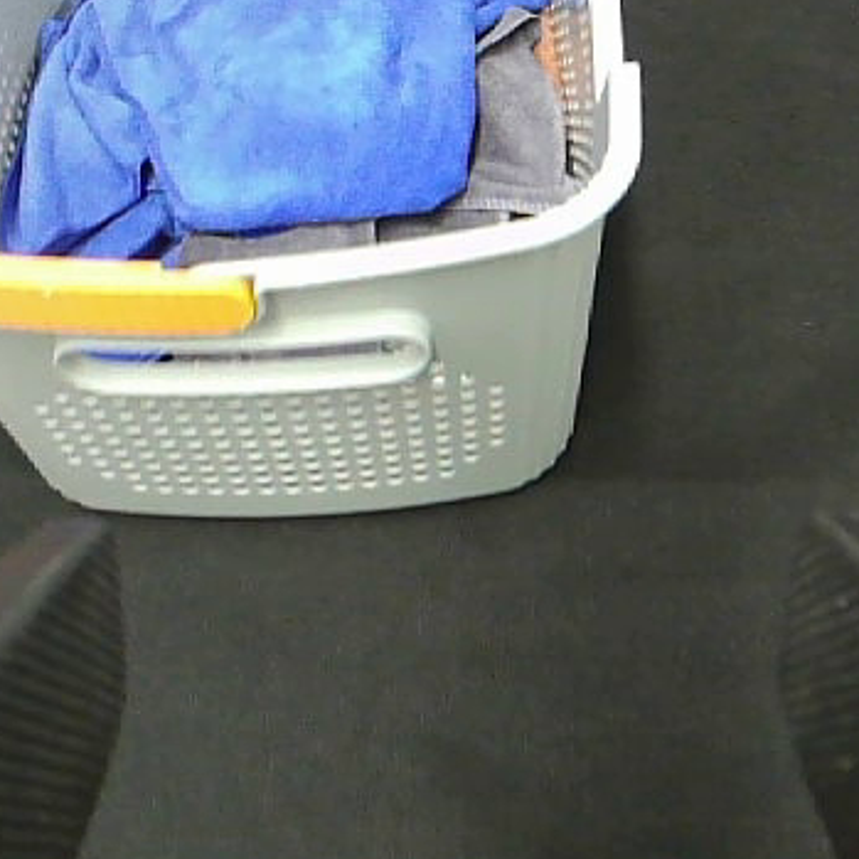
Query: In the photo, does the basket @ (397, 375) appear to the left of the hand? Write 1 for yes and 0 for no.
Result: 1
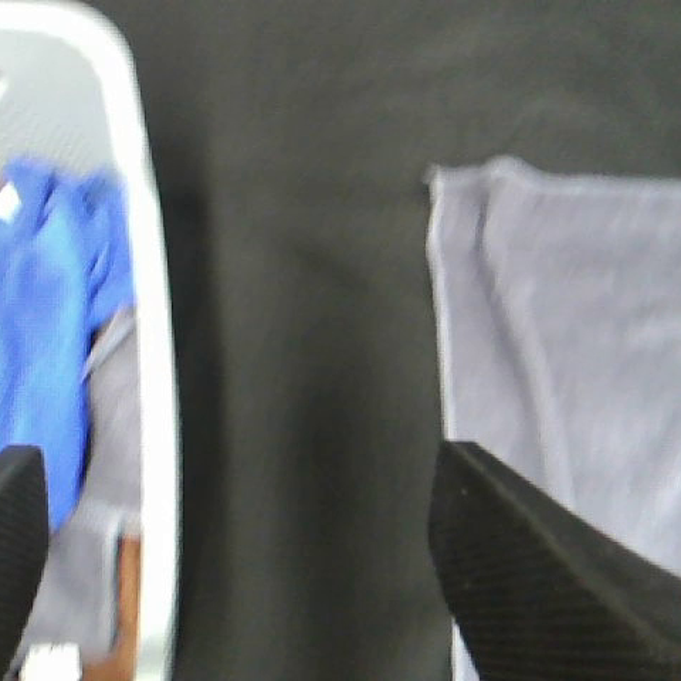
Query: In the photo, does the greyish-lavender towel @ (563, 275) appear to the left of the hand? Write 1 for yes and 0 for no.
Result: 0
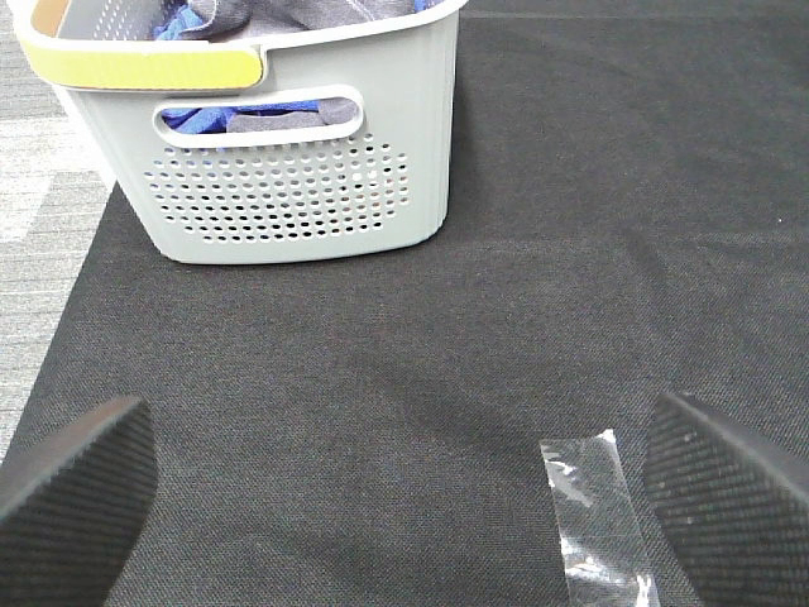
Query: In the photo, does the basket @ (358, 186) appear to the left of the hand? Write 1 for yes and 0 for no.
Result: 1
